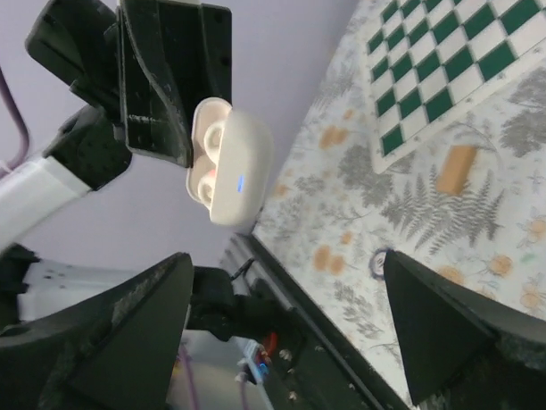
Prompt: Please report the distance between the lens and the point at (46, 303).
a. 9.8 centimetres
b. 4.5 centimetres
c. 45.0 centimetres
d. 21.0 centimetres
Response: c

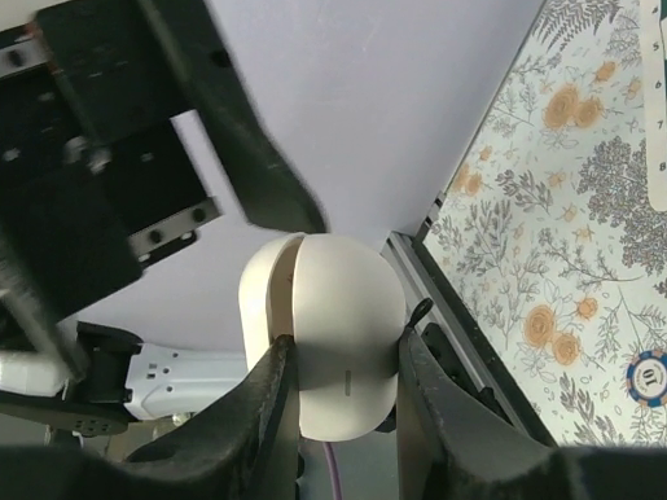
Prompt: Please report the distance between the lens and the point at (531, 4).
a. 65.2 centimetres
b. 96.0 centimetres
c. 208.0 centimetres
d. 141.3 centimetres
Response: a

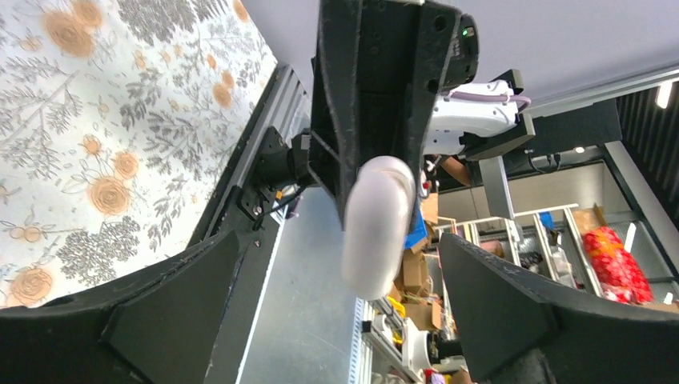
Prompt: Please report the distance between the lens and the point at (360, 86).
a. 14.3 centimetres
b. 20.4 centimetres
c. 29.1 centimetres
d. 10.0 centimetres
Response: b

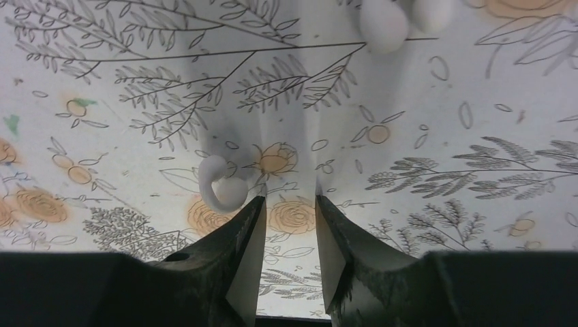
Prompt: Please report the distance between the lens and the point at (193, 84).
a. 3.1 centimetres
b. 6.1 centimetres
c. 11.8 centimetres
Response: c

